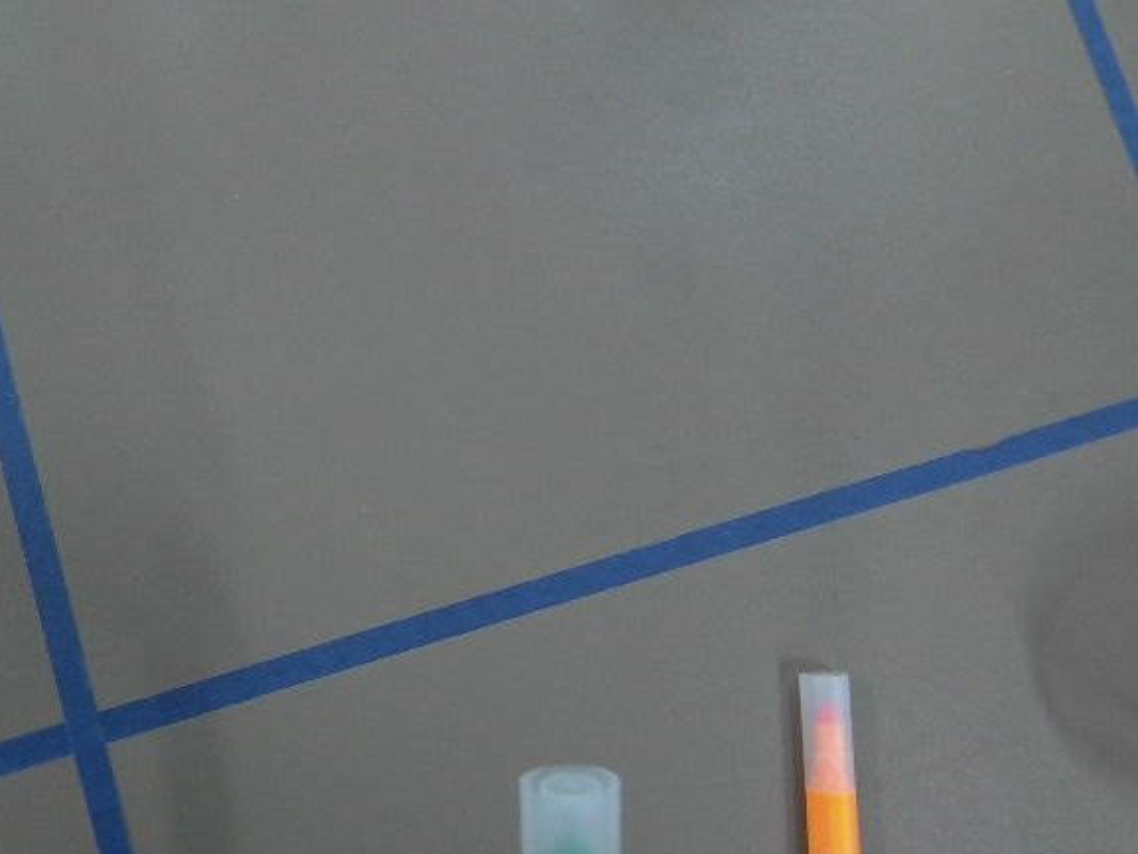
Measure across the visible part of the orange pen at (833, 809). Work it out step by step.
Actual size ≈ 1.5 cm
Edges: (807, 811), (856, 808)
Apparent size = √((856 − 807)² + (811 − 808)²) = 49 px
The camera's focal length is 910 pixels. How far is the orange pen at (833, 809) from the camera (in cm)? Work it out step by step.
Distance = focal length × actual size ÷ apparent size = 910 × 1.5 ÷ 49 = 27.9 cm
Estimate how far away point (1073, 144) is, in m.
0.33
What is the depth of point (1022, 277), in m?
0.32
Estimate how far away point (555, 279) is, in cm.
30.9
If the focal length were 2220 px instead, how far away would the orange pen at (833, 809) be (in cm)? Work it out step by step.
Distance = focal length × actual size ÷ apparent size = 2220 × 1.5 ÷ 49 = 68.0 cm
